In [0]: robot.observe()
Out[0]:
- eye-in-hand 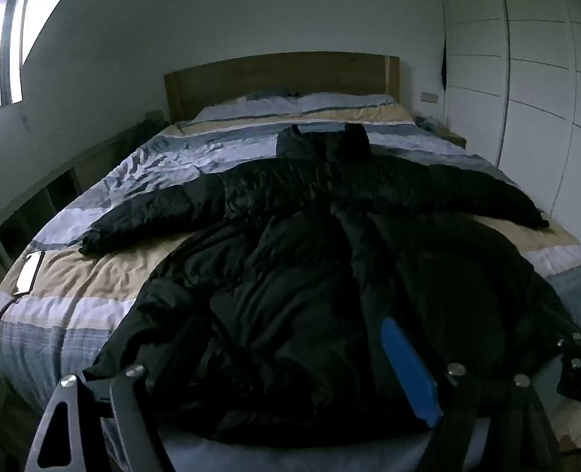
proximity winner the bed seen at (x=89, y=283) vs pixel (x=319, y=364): pixel (x=319, y=364)
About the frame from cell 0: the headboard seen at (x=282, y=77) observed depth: 1.67 meters
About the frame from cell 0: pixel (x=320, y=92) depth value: 1.66 meters
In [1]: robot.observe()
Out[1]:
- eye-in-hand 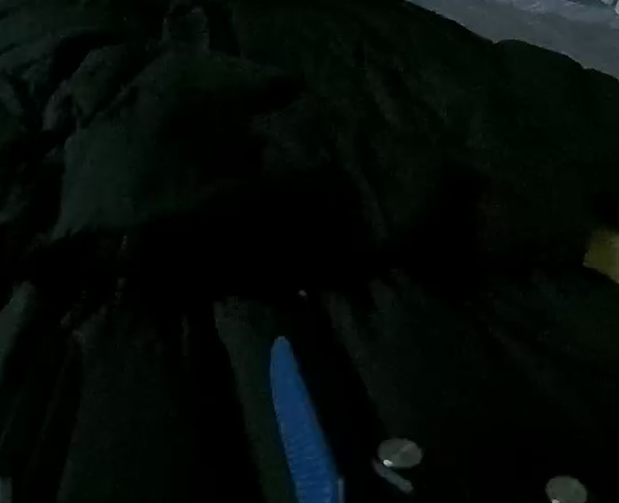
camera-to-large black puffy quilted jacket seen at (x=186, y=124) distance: 0.26 meters
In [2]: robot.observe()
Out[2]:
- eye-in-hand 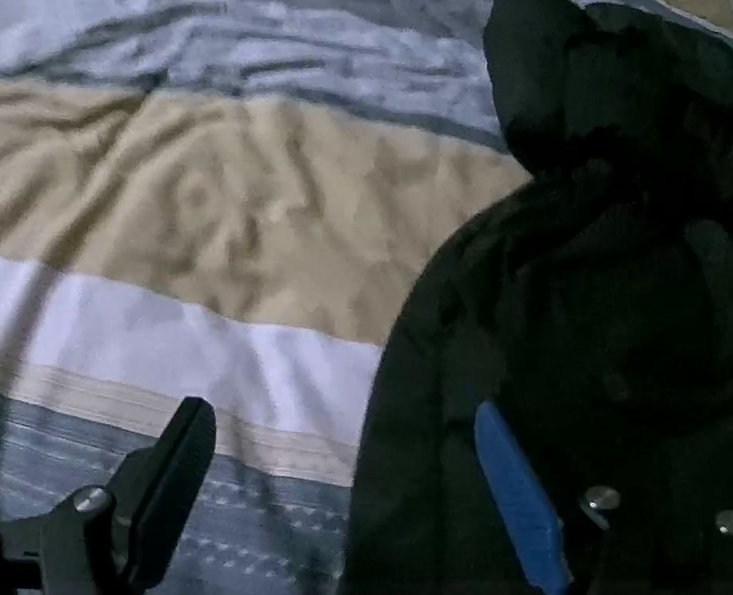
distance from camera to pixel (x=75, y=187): 0.25 meters
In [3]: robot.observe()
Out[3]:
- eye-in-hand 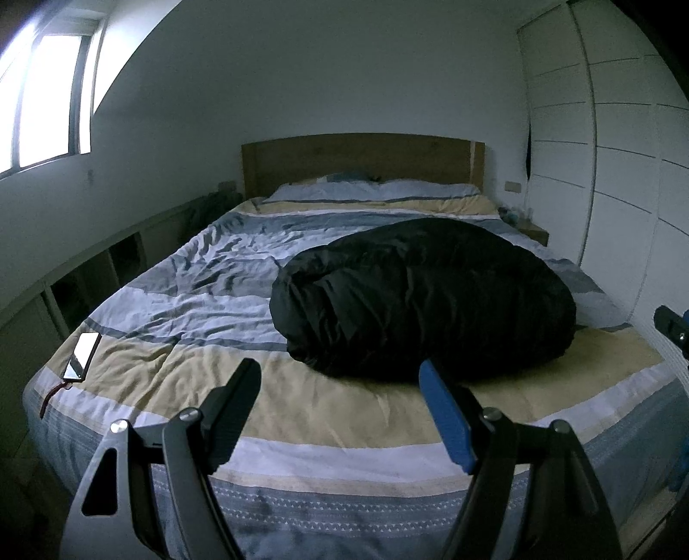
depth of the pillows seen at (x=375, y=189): 1.61 meters
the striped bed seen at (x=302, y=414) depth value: 0.33 meters
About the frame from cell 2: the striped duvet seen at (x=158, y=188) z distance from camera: 0.26 meters
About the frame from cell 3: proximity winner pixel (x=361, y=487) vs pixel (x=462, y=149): pixel (x=361, y=487)
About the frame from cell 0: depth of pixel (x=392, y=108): 1.48 meters
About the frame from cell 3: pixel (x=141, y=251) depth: 1.36 meters
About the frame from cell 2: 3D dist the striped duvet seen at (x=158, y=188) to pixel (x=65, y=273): 0.08 meters
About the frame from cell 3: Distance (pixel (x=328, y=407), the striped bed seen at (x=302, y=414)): 0.04 meters
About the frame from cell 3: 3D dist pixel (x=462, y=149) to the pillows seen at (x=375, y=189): 0.80 meters
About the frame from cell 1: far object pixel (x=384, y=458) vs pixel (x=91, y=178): pixel (x=91, y=178)
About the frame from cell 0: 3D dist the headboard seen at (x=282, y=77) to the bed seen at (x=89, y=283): 1.84 meters
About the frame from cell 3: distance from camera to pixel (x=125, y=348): 0.42 meters
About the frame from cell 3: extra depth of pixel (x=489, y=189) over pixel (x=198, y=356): 1.37 meters
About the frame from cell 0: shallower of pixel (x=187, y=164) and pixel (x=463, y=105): pixel (x=187, y=164)
